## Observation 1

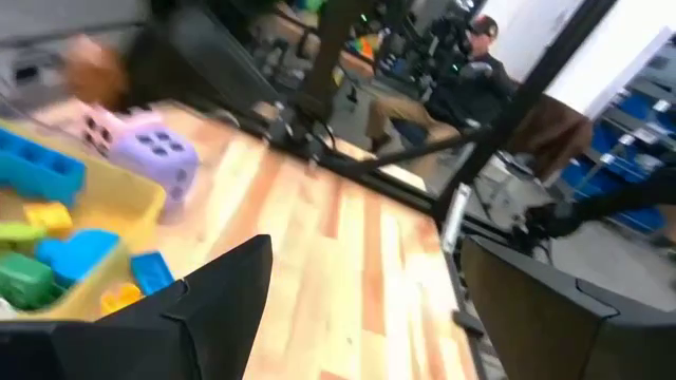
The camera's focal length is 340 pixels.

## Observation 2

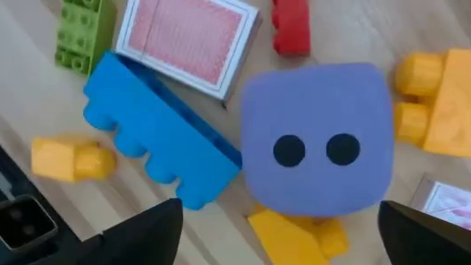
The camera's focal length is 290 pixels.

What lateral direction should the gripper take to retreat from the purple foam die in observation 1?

right

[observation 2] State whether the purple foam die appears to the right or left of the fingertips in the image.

right

